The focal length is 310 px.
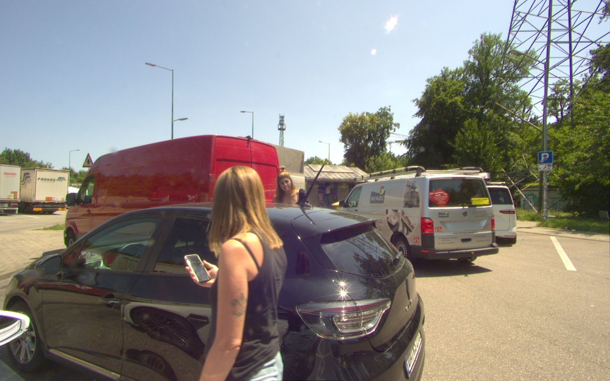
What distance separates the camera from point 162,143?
5800 millimetres

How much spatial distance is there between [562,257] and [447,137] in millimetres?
45055

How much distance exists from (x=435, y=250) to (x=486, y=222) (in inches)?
53.6

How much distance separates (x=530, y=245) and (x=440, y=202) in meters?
6.19

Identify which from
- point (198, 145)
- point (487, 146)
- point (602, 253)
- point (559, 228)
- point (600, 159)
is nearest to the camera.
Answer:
point (198, 145)

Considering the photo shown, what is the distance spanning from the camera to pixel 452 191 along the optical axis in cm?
697

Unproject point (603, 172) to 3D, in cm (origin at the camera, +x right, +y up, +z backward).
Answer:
(1269, 97, -1328)

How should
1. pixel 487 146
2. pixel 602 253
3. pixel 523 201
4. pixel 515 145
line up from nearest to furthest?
pixel 602 253 < pixel 487 146 < pixel 523 201 < pixel 515 145

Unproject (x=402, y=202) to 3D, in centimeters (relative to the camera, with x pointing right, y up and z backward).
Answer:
(213, -13, -688)

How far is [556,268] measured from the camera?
21.6 ft

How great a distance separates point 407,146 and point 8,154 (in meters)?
81.7

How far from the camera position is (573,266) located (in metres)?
6.85

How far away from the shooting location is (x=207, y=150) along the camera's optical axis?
5.02m

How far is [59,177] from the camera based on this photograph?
2858 centimetres

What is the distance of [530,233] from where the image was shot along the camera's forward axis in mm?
13214

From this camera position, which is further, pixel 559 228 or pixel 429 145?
pixel 429 145

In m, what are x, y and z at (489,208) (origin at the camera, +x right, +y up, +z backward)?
(3.74, -0.24, -6.33)

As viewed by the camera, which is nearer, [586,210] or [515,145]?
[586,210]

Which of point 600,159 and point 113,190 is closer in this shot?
point 113,190

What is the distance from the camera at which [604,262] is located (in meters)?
7.24

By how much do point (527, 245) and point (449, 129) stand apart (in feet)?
147

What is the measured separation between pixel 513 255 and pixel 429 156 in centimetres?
4400

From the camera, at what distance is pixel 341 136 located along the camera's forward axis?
65.2m
